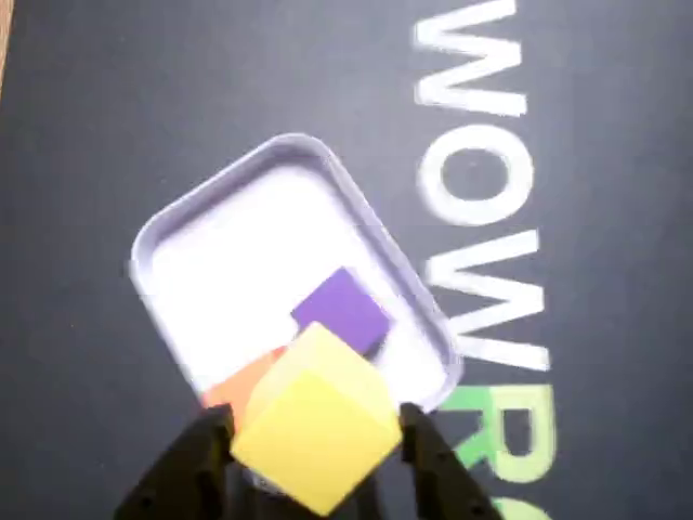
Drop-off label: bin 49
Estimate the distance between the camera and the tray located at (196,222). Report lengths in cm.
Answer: 16.8 cm
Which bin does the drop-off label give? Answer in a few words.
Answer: Bin 49
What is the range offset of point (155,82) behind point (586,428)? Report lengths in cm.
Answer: 3.0 cm
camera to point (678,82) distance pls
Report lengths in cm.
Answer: 16.9 cm
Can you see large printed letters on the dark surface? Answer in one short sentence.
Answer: Yes, large letters are printed on the dark surface.
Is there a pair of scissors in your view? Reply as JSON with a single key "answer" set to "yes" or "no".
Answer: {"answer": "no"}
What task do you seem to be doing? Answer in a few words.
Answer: Putting blocks in a tray
